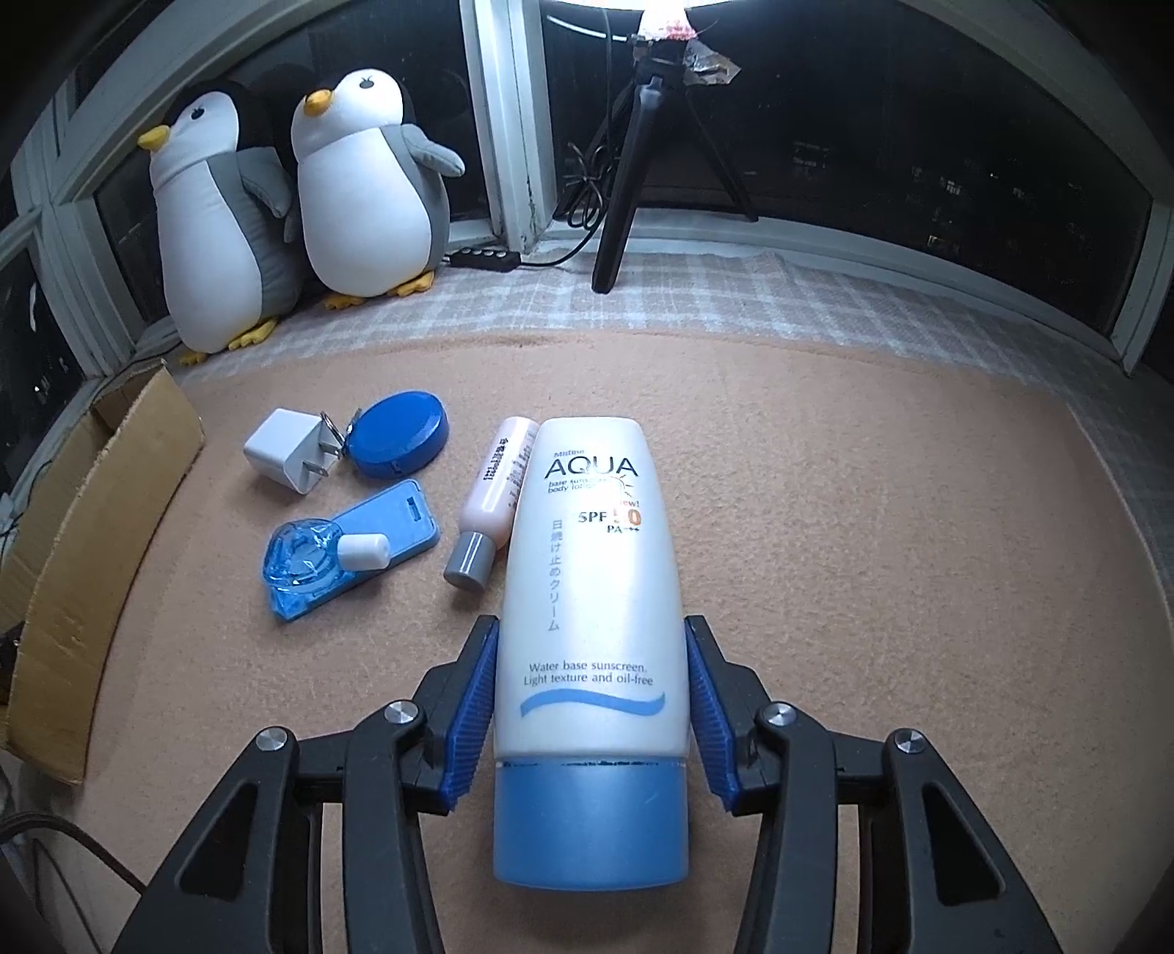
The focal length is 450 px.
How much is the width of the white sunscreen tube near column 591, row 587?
0.045 metres
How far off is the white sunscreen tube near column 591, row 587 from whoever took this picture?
0.105 metres
